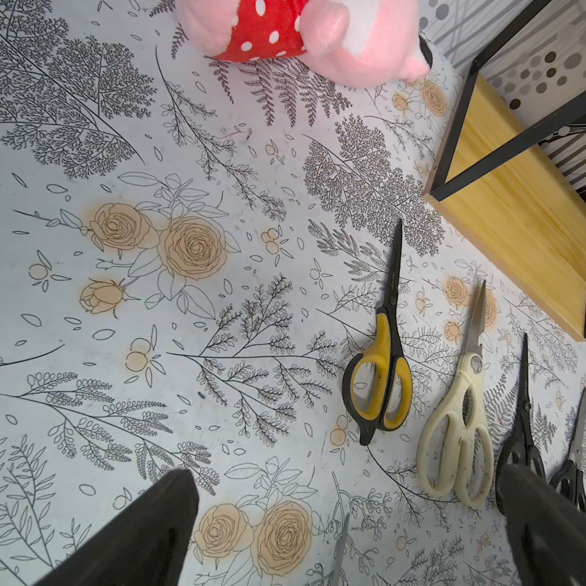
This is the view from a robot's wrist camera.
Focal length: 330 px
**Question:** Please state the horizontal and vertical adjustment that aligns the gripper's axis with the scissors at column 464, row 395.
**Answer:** 10.9cm to the right, then 11.9cm down

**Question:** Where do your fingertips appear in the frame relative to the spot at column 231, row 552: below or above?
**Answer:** above

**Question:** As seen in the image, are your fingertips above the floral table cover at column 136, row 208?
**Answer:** no

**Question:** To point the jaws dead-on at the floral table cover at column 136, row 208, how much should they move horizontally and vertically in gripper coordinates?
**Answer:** 12.1cm to the left, then 4.3cm up

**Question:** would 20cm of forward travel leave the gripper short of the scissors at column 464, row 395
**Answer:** no

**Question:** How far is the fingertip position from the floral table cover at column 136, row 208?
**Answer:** 18.5cm

